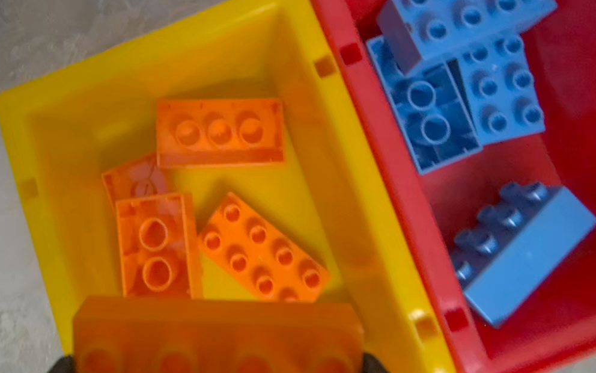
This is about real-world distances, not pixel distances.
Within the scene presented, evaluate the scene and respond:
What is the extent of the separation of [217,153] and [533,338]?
150mm

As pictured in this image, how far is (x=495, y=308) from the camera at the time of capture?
0.201m

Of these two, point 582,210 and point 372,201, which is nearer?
point 372,201

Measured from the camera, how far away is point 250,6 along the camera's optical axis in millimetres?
139

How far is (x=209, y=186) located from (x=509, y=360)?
14.6cm

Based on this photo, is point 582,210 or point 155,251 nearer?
point 155,251

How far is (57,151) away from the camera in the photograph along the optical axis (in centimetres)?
14.4

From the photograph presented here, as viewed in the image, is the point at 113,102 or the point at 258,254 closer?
the point at 113,102

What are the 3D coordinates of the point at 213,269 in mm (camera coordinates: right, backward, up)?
(-46, -214, -40)

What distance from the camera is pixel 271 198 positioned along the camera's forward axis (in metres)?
0.218

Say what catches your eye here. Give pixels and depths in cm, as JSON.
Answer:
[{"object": "red bin", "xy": [545, 356], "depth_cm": 20.9}]

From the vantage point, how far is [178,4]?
0.687 feet

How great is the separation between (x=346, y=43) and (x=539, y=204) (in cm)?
12.0

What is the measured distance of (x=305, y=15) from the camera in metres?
0.143

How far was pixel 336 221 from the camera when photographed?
0.191 m

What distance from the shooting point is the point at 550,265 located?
0.205 m

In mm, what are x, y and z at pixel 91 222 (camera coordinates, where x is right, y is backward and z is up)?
(-88, -161, -15)

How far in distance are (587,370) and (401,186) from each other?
169 millimetres
